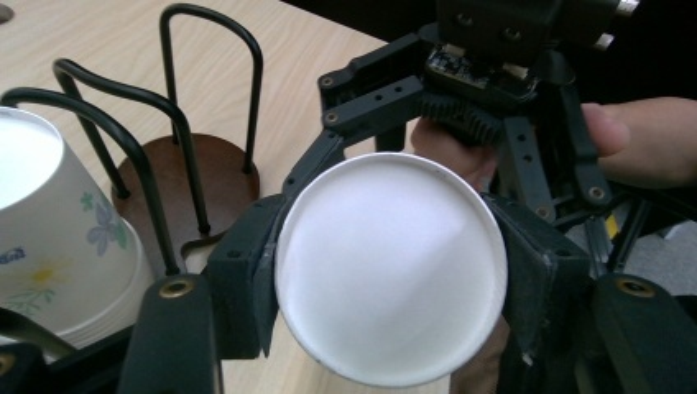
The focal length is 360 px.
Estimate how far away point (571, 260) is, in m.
0.061
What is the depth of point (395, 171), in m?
0.077
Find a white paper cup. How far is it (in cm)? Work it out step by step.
Pixel: (390, 258)
Edges: (276, 270), (505, 270)
Size in pixels = 505 − 276 = 229 px
Real size ≈ 4.9 cm
Distance = focal length × real size / size in pixels = 360 × 4.9 / 229 = 7.7 cm
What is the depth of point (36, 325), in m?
0.119
